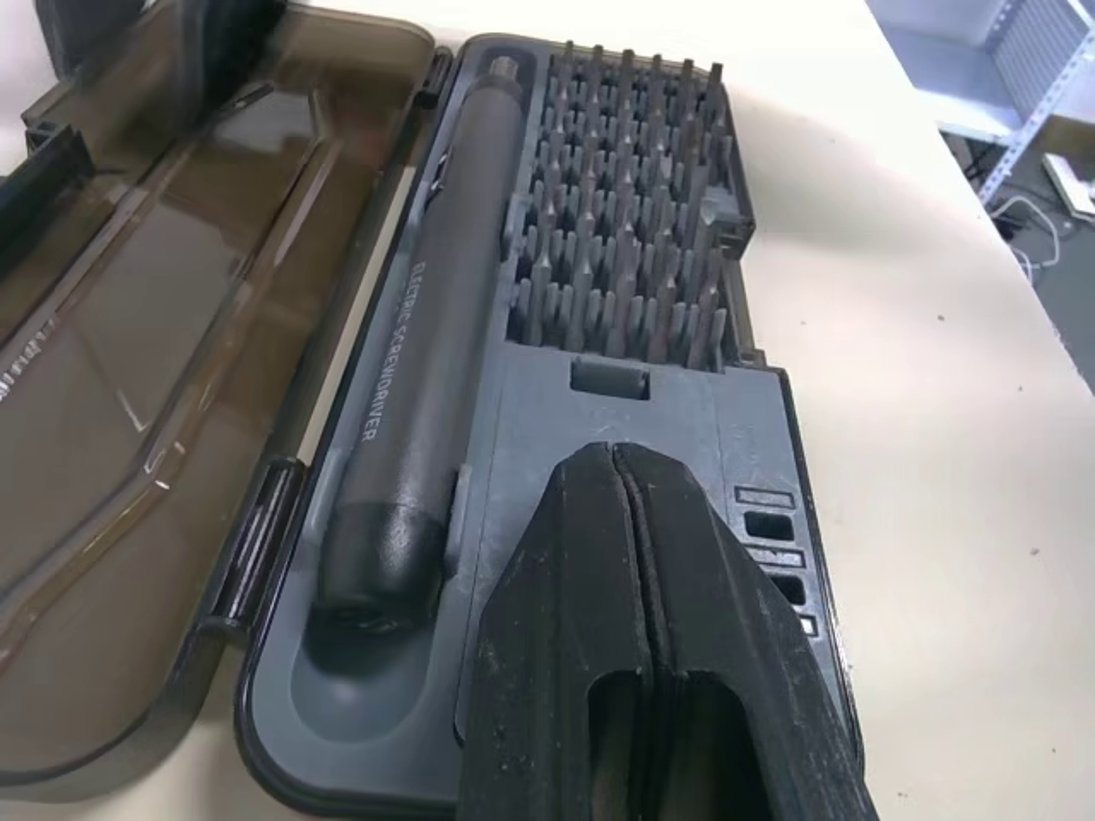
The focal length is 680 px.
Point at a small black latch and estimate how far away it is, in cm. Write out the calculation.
Position in the image: (267, 520)
Opposite edges: (225, 631), (289, 459)
Apparent span = sqrt((289 - 225)^2 + (631 - 459)^2) = 184 px
Physical span ≈ 2.6 cm
Depth = focal length * physical span / apparent span = 680 * 2.6 / 184 = 9.6 cm
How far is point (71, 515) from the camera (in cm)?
10.2
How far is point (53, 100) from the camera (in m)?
0.153
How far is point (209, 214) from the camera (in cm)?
14.8
